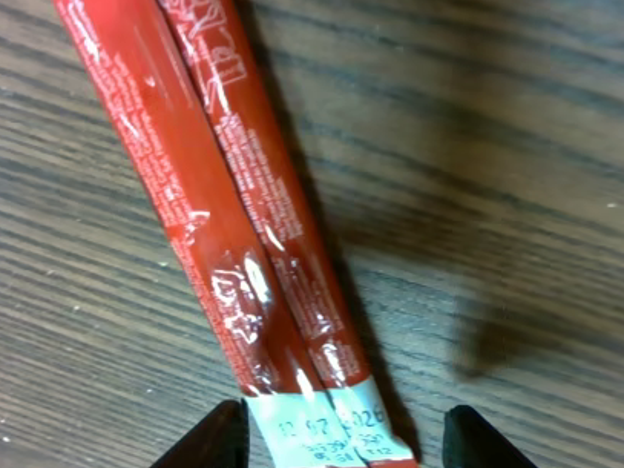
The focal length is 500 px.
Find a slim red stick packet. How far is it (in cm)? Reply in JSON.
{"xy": [236, 220], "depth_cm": 9.1}
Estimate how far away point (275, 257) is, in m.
0.093
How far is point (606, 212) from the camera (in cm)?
8.5
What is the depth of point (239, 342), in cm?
10.1
